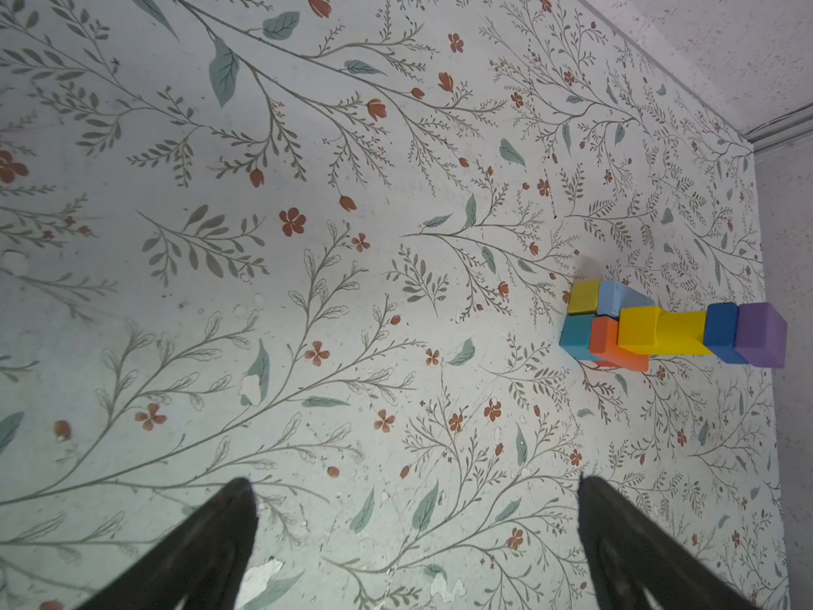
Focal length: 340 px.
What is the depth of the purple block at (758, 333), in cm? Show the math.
True span: about 3.1 cm
Edges: (736, 332), (786, 336)
Span in pixels = sqrt((786 - 736)^2 + (336 - 332)^2) = 50 px
Depth = focal length * true span / span in pixels = 340 * 3.1 / 50 = 21.1 cm
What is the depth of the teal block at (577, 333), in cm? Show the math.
True span: about 3.8 cm
Edges: (576, 315), (580, 359)
Span in pixels = sqrt((580 - 576)^2 + (359 - 315)^2) = 44 px
Depth = focal length * true span / span in pixels = 340 * 3.8 / 44 = 29.4 cm
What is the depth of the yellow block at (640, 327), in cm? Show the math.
True span: about 3.5 cm
Edges: (637, 353), (644, 307)
Span in pixels = sqrt((644 - 637)^2 + (353 - 307)^2) = 47 px
Depth = focal length * true span / span in pixels = 340 * 3.5 / 47 = 25.3 cm
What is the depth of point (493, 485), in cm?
26.7
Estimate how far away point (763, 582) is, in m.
0.45
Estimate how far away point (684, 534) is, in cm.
37.7
